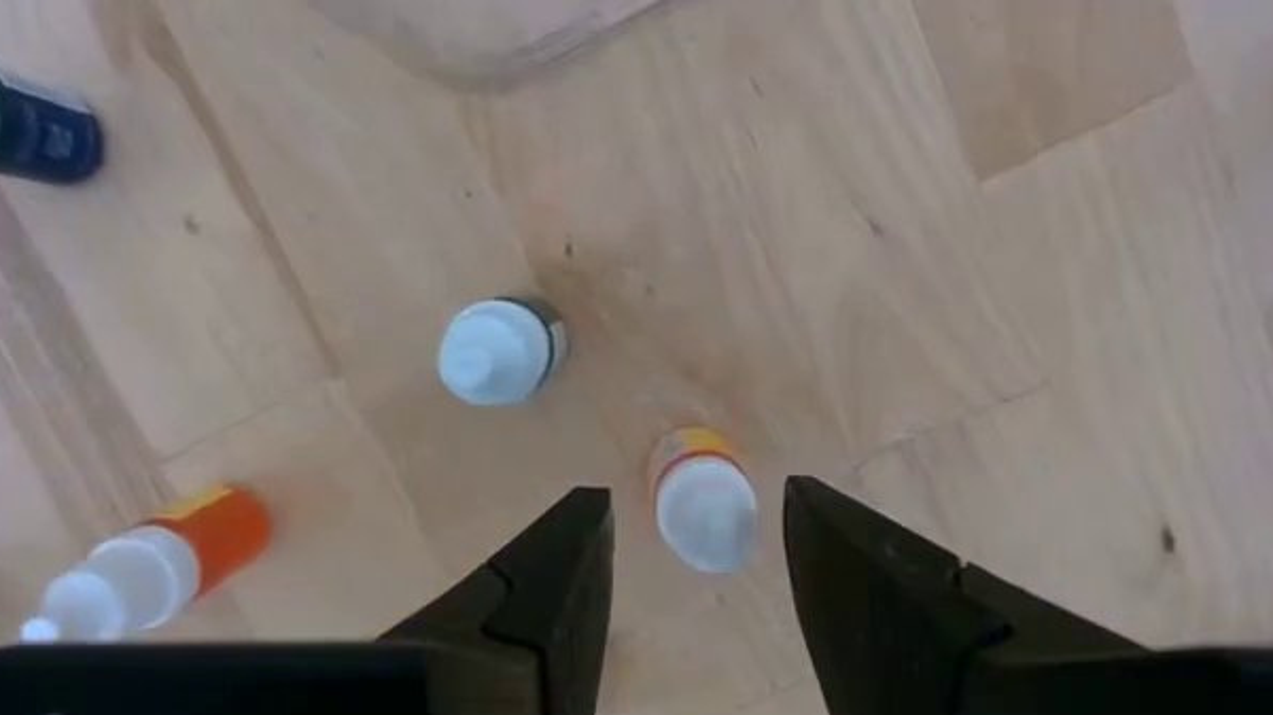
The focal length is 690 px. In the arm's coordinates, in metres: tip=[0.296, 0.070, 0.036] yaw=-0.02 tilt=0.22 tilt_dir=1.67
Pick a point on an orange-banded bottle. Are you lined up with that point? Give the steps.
Orange-banded bottle: at (703, 503)
Spot straight below the gripper: (698, 499)
Offset right in the picture: about 0.000 m
Offset up in the picture: about 0.000 m
Picture right, in the arm's axes = (cos(yaw), sin(yaw)) = (cos(-0.02), sin(-0.02)) = (1.000, -0.020)
Picture up, in the arm's axes = (-sin(yaw), cos(yaw)) = (0.020, 1.000)
Move = offset right * picture right + offset up * picture up = 0.000 * (1.000, -0.020) + 0.000 * (0.020, 1.000) = (0.000, 0.000) m
New position = tip + move = (0.296, 0.070) + (0.000, 0.000) = (0.296, 0.070) m
Distance to move = sqrt(0.000^2 + 0.000^2) = 0.000 m
Lined up (within 0.02 m)? 0.000 < 0.02, so yes
